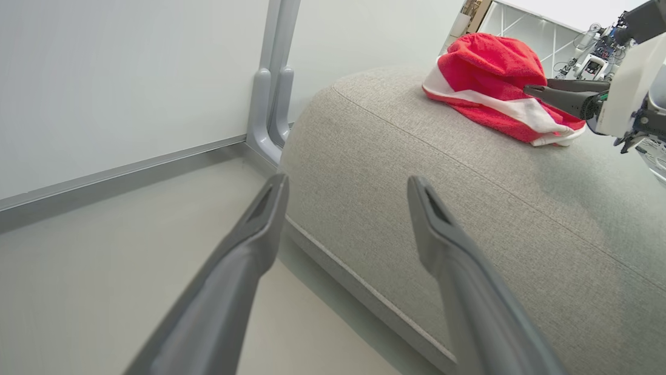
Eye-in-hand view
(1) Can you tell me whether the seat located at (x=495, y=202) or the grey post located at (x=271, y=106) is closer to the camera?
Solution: seat
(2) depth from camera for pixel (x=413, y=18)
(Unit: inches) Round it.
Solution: 38
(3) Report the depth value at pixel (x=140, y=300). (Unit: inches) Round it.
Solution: 17
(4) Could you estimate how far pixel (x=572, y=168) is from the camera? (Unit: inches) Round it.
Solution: 13
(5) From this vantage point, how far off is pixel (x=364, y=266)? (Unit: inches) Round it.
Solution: 16
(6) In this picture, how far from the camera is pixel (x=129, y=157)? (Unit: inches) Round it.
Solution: 20
